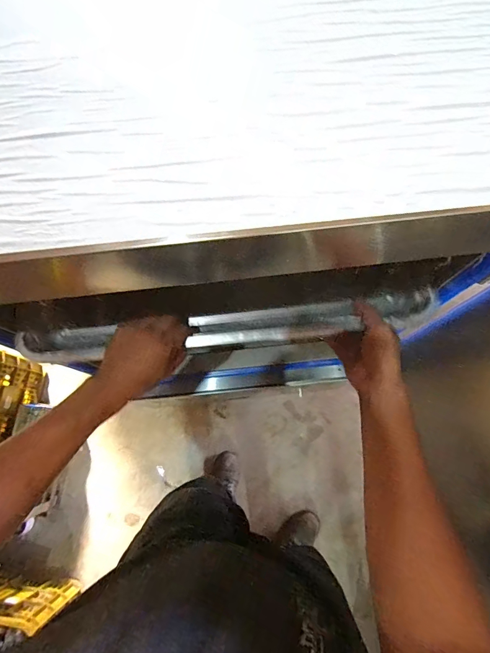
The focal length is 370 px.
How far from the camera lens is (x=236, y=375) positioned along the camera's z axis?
1.093 meters

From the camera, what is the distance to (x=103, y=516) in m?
1.445

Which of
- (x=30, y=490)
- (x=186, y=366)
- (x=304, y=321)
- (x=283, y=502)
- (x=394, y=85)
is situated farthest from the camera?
(x=283, y=502)

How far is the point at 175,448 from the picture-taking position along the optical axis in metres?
1.437

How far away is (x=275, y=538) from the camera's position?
4.342ft

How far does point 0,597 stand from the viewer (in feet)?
3.782

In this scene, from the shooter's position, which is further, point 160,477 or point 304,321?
point 160,477

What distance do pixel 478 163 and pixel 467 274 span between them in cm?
29.2

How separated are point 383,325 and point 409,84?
297 mm

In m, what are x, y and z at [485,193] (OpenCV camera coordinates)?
(0.132, -0.073, 0.203)

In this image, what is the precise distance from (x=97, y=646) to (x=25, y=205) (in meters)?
0.279

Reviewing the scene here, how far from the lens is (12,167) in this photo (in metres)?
0.213

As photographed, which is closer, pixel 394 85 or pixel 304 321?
pixel 394 85

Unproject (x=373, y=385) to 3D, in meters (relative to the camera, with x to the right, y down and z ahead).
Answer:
(0.155, 0.071, 0.445)

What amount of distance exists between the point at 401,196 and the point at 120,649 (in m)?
0.330

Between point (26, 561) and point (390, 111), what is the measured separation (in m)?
1.717

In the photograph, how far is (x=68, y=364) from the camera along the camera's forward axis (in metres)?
0.511

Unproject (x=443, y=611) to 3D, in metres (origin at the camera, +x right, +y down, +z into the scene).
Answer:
(0.165, 0.238, 0.309)

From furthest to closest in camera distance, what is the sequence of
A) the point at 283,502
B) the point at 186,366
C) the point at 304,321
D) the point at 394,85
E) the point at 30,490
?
the point at 283,502 > the point at 186,366 > the point at 304,321 > the point at 30,490 > the point at 394,85

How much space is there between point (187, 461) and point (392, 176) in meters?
1.409

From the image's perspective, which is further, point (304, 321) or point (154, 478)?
point (154, 478)

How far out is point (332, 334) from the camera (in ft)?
1.672

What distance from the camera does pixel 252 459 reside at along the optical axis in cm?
141.7
